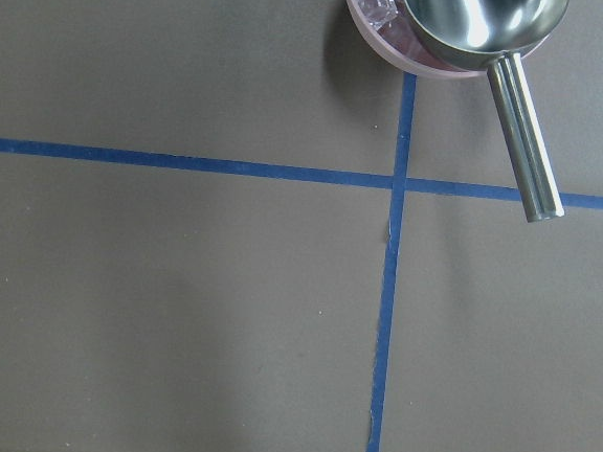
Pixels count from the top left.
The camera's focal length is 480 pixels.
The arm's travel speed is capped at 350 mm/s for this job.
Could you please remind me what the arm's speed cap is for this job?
350 mm/s
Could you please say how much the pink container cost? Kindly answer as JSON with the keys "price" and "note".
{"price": null, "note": "I'm sorry, but the price can't be told from this photo."}
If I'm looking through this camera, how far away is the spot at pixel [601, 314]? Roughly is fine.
38 cm
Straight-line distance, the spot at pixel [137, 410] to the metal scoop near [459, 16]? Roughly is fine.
35 cm
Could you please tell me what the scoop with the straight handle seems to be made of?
It seems to be made of shiny, silver-coloured metal.
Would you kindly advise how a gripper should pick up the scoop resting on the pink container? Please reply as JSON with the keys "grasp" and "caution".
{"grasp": "Close the gripper across the straight handle that sticks out past the rim.", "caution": "Lift gently so that the pink container is not tipped or dragged."}
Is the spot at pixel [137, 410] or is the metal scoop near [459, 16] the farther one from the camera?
The spot at pixel [137, 410]
